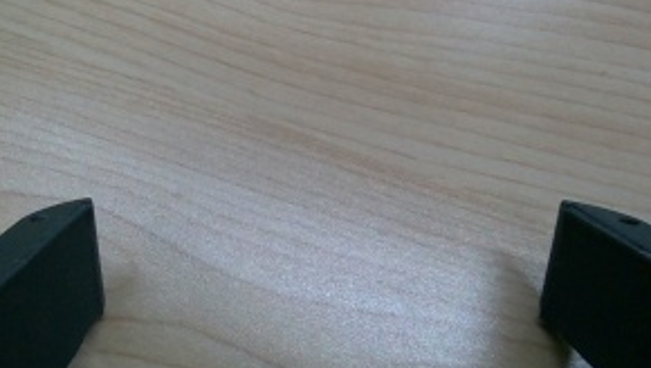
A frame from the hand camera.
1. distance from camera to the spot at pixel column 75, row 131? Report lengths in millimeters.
113 millimeters
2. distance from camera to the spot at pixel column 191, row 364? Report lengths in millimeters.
92 millimeters
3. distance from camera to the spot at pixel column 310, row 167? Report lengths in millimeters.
115 millimeters
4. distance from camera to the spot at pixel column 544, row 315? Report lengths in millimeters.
102 millimeters
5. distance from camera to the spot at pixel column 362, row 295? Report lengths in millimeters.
102 millimeters
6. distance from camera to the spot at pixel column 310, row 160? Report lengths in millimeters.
115 millimeters
